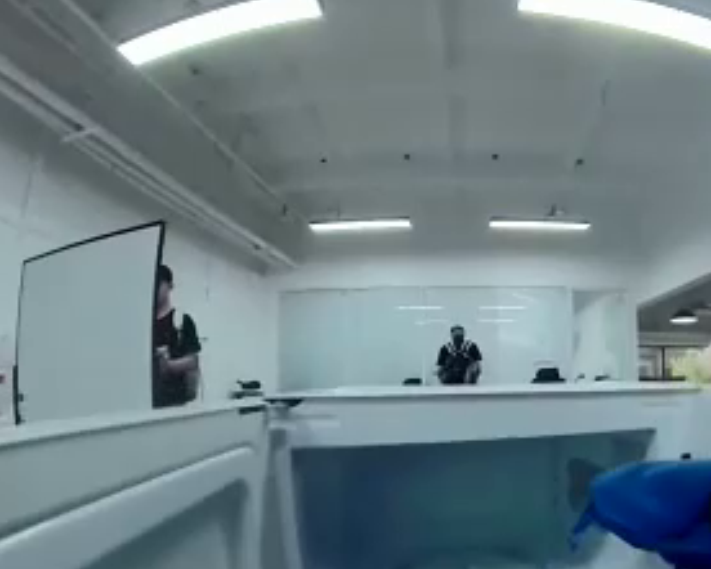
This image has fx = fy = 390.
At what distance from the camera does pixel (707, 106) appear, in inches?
109.2 in

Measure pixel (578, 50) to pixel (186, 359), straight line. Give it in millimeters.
3751 mm

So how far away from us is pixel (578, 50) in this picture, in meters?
2.861 m

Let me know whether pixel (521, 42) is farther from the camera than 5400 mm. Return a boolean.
false

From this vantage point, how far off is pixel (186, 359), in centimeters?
266.4 cm

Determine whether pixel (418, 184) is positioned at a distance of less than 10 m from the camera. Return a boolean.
true

